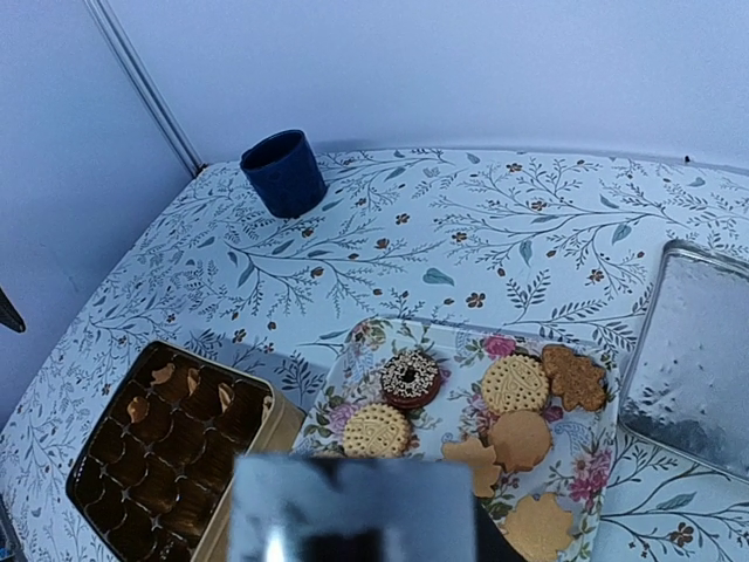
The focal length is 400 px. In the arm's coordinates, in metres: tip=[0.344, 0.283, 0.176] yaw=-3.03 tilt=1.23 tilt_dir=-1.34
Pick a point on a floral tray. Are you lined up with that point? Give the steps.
Floral tray: at (576, 468)
Spot straight below the gripper: (464, 540)
Error right in the picture ≈ 0.077 m
Error up in the picture ≈ 0.032 m
Picture right, in the arm's axes = (cos(yaw), sin(yaw)) = (cos(-3.03), sin(-3.03)) = (-0.994, -0.111)
Picture up, in the arm's axes = (-sin(yaw), cos(yaw)) = (0.111, -0.994)
Move = error right * picture right + error up * picture up = 0.077 * (-0.994, -0.111) + 0.032 * (0.111, -0.994) = (-0.073, -0.040) m
New position = tip + move = (0.344, 0.283) + (-0.073, -0.040) = (0.271, 0.243) m
Distance to move = sqrt((-0.073)^2 + (-0.040)^2) = 0.083 m
Lined up (within 0.02 m)? 0.083 >= 0.02, so no
